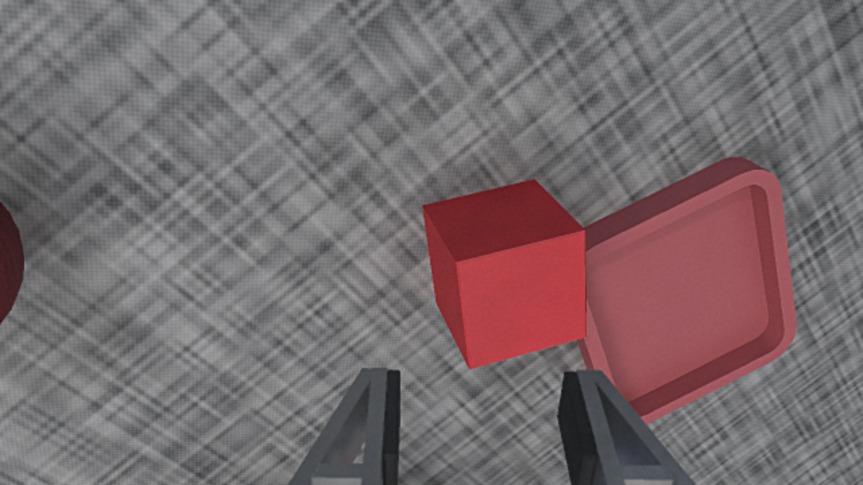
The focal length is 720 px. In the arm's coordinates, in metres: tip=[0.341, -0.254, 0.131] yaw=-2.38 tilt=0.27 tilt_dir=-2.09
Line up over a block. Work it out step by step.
Block: pixel (507, 271)
Going straight down, the gripper lands at: (345, 122)
Gap right in the image ≈ 0.042 m
Gap up in the image ≈ -0.037 m
Image right, in the arm's axes = (cos(yaw), sin(yaw)) = (cos(-2.38), sin(-2.38)) = (-0.724, -0.690)
Image up, in the arm's axes = (-sin(yaw), cos(yaw)) = (0.690, -0.724)
Move = gap right · image right + gap up · image up = 0.042 · (-0.724, -0.690) + (-0.037) · (0.690, -0.724) = (-0.056, -0.002) m
New position = tip + move = (0.341, -0.254) + (-0.056, -0.002) = (0.285, -0.256) m
Distance to move = √((-0.056)² + (-0.002)²) = 0.056 m
Lined up before moving (within 0.02 m)? 0.056 ≥ 0.02, so no
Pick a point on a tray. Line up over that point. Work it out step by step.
Tray: pixel (689, 287)
Going straight down, the gripper lands at: (345, 122)
Gap right in the image ≈ 0.143 m
Gap up in the image ≈ -0.082 m
Image right, in the arm's axes = (cos(yaw), sin(yaw)) = (cos(-2.38), sin(-2.38)) = (-0.724, -0.690)
Image up, in the arm's axes = (-sin(yaw), cos(yaw)) = (0.690, -0.724)
Move = gap right · image right + gap up · image up = 0.143 · (-0.724, -0.690) + (-0.082) · (0.690, -0.724) = (-0.160, -0.039) m
New position = tip + move = (0.341, -0.254) + (-0.160, -0.039) = (0.181, -0.293) m
Distance to move = √((-0.160)² + (-0.039)²) = 0.165 m
Lined up before moving (within 0.02 m)? 0.165 ≥ 0.02, so no
